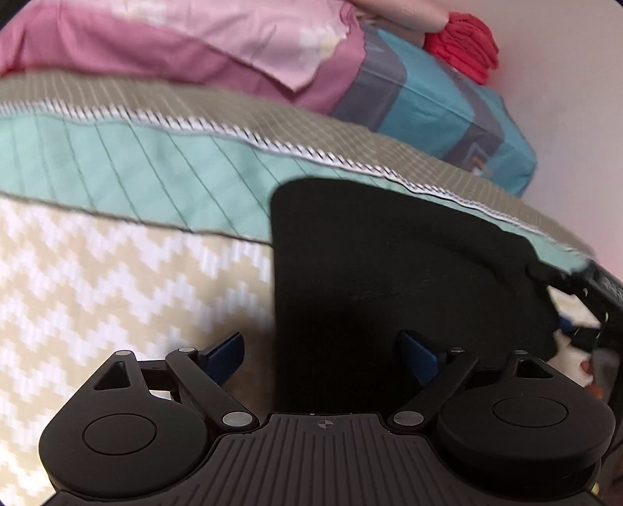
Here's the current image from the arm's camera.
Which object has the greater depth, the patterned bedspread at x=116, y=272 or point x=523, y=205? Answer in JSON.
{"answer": "point x=523, y=205"}
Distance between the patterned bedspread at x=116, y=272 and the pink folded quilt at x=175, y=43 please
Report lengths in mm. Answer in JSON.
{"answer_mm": 601}
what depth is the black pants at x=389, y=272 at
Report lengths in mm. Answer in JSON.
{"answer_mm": 200}
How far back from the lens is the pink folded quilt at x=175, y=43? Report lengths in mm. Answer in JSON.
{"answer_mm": 433}
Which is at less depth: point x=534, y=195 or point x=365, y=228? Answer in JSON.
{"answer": "point x=365, y=228"}
